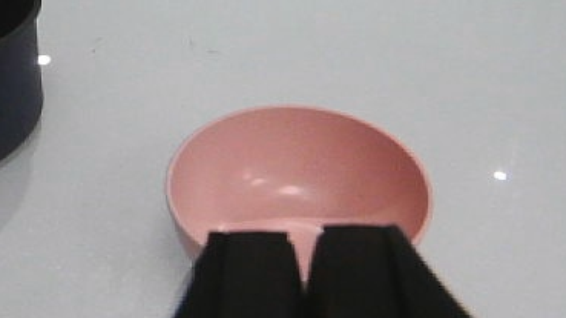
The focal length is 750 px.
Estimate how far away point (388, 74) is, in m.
0.595
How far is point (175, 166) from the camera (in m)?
0.399
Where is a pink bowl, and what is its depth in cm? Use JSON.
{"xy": [289, 169], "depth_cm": 45.2}
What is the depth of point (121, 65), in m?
0.573
